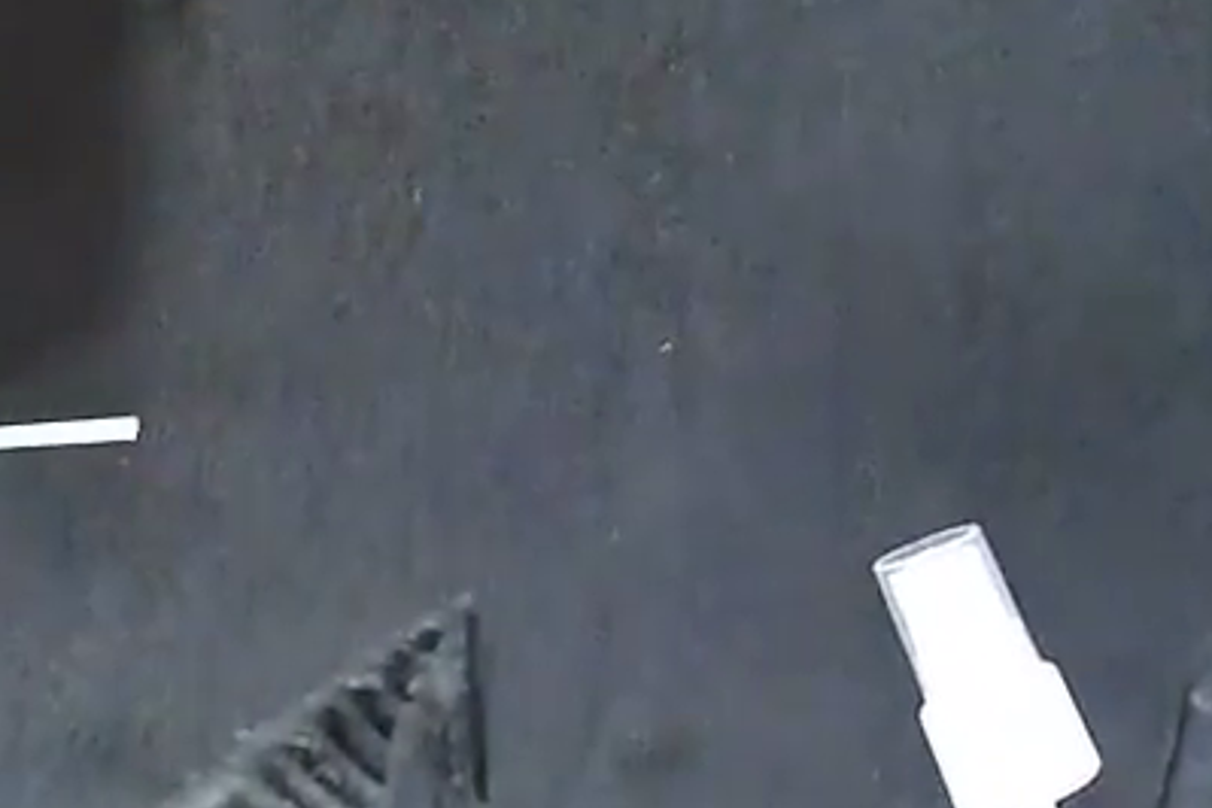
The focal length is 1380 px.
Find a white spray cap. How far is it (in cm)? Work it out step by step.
Pixel: (1003, 727)
Opposite edges: (952, 803), (1091, 743)
Apparent size = √((1091 - 952)² + (803 - 743)²) = 151 px
True size ≈ 2.4 cm
Depth = focal length × true size / apparent size = 1380 × 2.4 / 151 = 21.9 cm
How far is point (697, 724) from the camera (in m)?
0.22
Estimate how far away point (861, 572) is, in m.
0.22
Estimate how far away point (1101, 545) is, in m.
0.23
